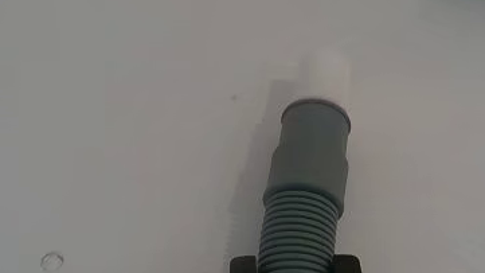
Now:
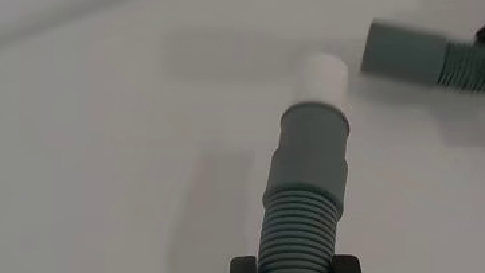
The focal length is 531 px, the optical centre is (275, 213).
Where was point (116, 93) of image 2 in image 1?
out of view
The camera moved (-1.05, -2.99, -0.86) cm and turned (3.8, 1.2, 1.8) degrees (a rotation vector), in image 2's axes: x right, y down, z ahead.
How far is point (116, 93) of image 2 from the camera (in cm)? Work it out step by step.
Match in image 1: out of view, so can't triangulate
Depth ≈ 27.9 cm
